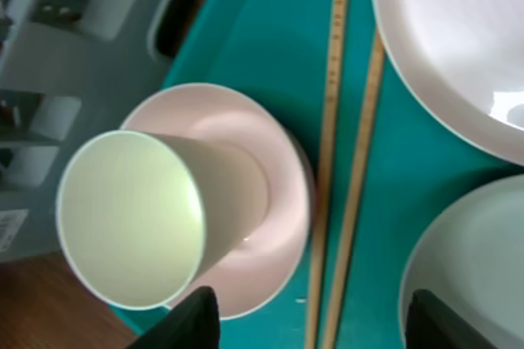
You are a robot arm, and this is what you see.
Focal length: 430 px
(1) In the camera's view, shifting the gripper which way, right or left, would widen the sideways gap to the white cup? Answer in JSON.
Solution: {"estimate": "right"}
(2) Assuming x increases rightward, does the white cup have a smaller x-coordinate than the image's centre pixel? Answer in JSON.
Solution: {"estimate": "yes"}
